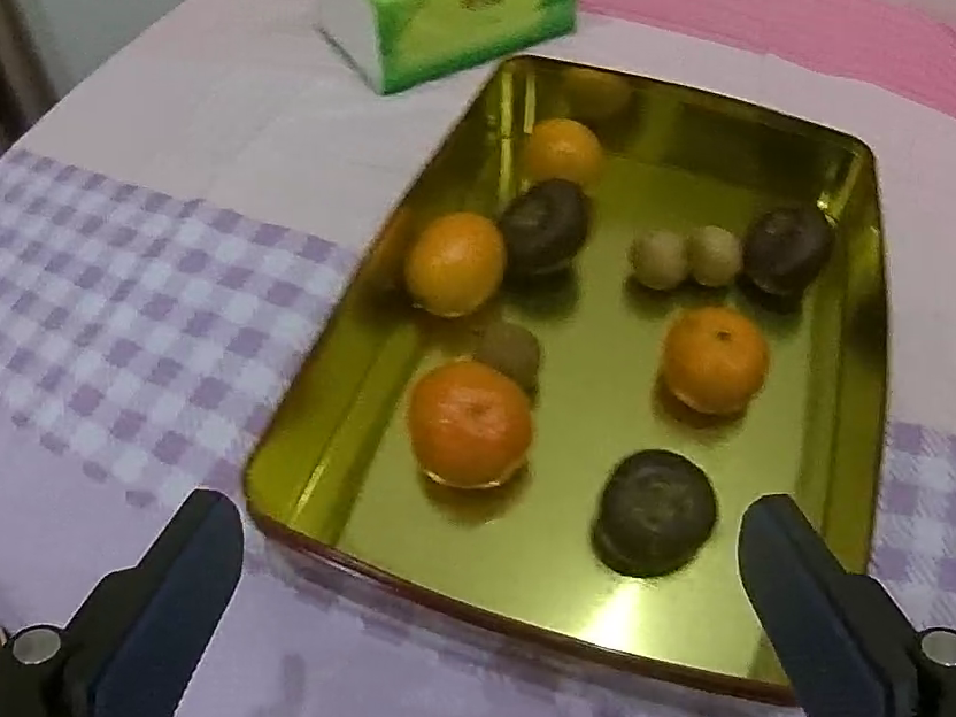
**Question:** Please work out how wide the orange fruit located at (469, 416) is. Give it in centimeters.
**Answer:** 3.8 cm

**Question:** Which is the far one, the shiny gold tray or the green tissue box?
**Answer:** the green tissue box

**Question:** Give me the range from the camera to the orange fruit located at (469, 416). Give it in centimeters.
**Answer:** 21.4 cm

